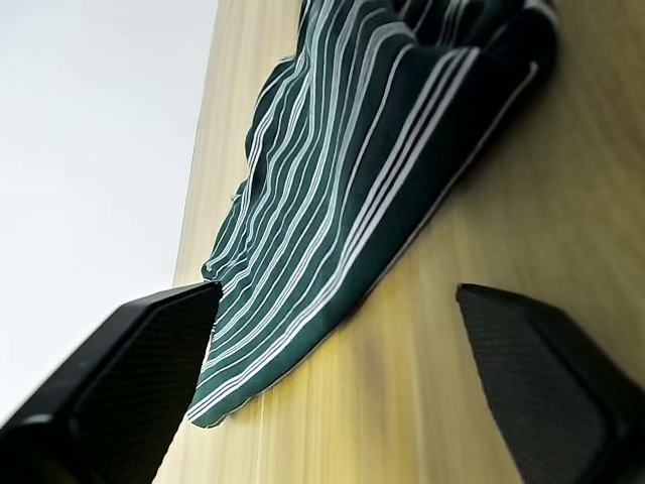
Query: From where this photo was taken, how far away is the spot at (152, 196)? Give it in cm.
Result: around 67.6 cm
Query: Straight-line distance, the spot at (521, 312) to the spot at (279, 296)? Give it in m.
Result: around 0.154 m
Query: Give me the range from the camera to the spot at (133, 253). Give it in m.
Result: around 0.662 m
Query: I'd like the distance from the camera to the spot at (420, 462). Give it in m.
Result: around 0.105 m
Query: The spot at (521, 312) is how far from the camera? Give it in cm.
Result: around 6.5 cm
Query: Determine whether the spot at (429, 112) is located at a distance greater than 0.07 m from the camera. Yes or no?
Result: yes
